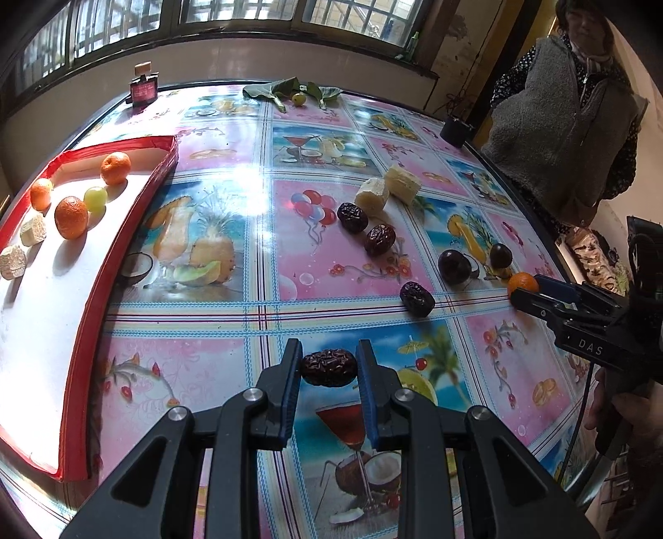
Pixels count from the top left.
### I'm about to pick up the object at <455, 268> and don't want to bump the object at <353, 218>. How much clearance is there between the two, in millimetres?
66 mm

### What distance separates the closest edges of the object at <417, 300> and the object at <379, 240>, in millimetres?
32 mm

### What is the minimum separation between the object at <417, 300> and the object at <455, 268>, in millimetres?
41 mm

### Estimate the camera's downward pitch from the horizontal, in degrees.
51 degrees

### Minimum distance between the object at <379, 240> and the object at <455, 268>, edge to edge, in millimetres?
42 mm

